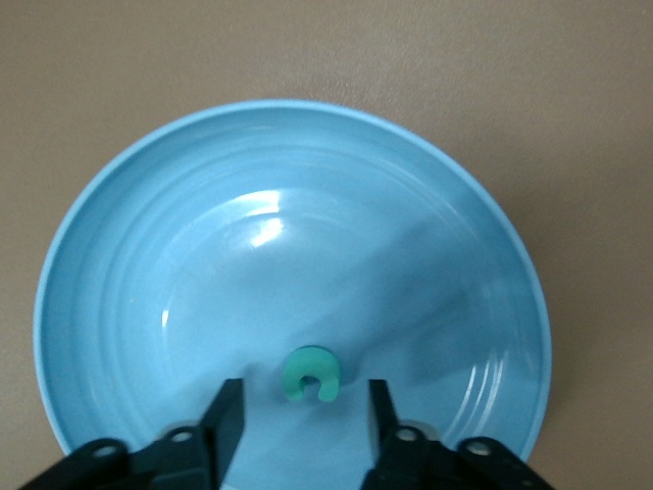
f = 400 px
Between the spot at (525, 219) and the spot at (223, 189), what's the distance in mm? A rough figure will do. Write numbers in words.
One hundred twenty-two millimetres
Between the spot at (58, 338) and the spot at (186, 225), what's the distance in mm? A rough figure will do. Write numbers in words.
Sixty-nine millimetres
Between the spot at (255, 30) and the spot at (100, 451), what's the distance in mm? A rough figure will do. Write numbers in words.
One hundred fifty-three millimetres
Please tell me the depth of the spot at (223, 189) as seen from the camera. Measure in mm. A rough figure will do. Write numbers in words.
One hundred fifty-eight millimetres
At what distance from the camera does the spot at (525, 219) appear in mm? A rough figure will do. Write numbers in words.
One hundred fifty-nine millimetres
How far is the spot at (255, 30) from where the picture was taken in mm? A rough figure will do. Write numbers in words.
One hundred fifty-five millimetres
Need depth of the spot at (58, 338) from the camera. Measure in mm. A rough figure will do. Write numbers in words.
One hundred fifty-nine millimetres
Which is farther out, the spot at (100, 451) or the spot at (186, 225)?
The spot at (186, 225)
